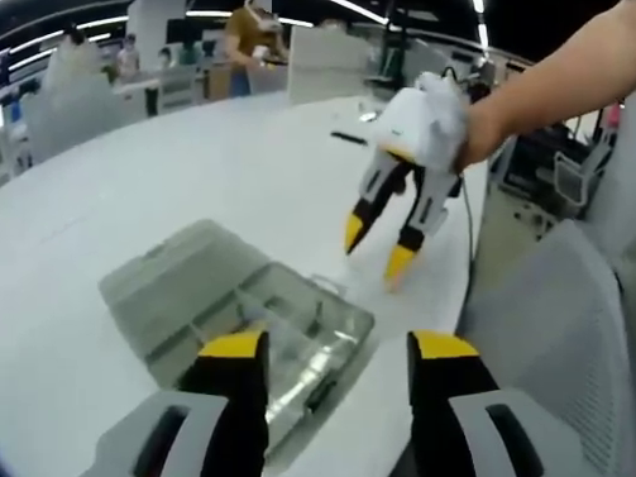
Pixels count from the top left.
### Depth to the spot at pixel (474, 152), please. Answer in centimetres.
21.5 centimetres

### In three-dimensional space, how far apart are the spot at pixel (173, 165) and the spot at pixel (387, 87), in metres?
1.877 metres

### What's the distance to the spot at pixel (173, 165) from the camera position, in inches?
20.9 inches

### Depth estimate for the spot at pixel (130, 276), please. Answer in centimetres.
24.0 centimetres

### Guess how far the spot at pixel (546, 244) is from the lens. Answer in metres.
0.205 metres

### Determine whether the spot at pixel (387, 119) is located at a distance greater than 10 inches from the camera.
no

